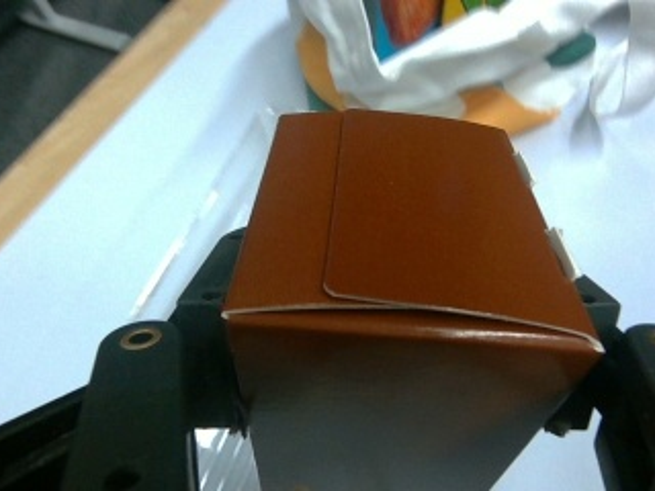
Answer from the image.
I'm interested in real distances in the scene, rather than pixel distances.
The vector from pixel (522, 301) to pixel (27, 428) has a length of eight centimetres.
Out of pixel (617, 21) and pixel (522, 301), the one further from the camera is pixel (617, 21).
The estimated depth of the carton at (414, 234) from the camera is eight centimetres.
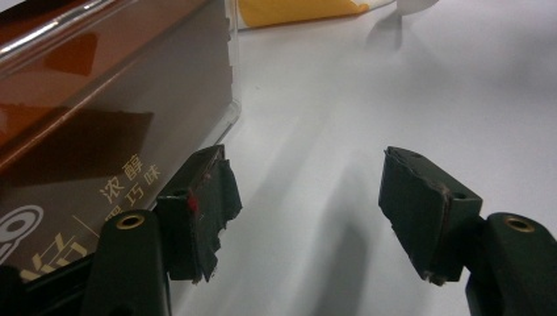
The vector from pixel (456, 256) to the brown box at (99, 132) has a length of nine centimetres.
Out of pixel (507, 163) and the brown box at (99, 132), the one further from the camera is pixel (507, 163).
The estimated depth of pixel (197, 104) from the camera is eleven centimetres.
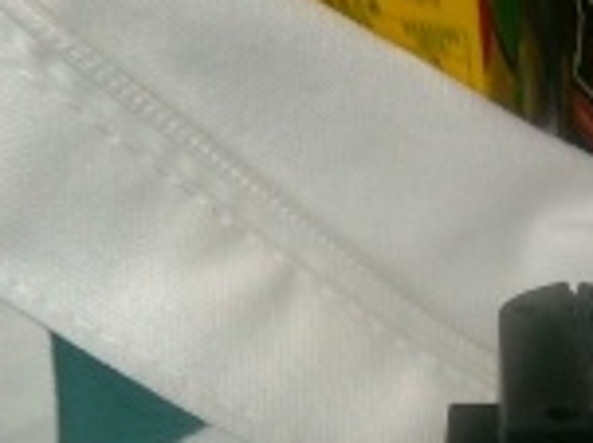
The vector from pixel (422, 111) to pixel (347, 115) has a length of one centimetre.
The estimated depth of pixel (398, 21) from the camera is thirteen centimetres.
